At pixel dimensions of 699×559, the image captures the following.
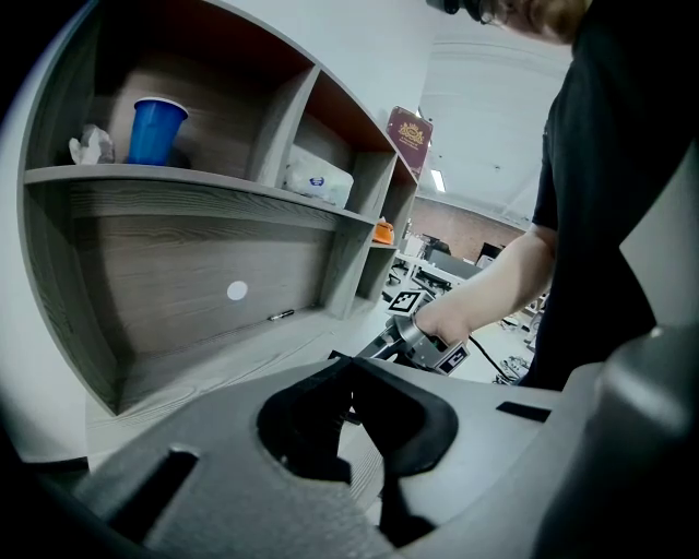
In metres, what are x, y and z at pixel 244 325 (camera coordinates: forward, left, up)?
(0.394, 0.282, -0.133)

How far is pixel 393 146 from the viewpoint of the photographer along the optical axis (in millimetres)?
363

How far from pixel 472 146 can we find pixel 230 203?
3.519m

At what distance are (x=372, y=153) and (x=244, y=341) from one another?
2.060 ft

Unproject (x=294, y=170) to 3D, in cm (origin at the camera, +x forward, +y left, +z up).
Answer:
(27.0, 10.1, 19.9)

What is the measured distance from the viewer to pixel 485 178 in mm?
2609

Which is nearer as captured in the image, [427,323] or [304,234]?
[427,323]

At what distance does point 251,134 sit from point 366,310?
0.660m

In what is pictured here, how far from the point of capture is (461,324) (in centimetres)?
21.8

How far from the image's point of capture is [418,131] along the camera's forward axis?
0.454 m

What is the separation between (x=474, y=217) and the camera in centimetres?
387.3

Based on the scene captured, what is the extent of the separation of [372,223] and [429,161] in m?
4.011

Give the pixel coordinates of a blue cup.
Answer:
(160, 129)

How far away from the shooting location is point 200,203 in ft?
0.687

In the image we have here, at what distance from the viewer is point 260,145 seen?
0.718 feet

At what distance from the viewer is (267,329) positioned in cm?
41.9

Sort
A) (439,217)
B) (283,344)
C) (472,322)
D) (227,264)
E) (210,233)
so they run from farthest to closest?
(439,217) → (283,344) → (227,264) → (210,233) → (472,322)

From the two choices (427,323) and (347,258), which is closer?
(427,323)

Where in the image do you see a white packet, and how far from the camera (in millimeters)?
(318, 176), 279 millimeters
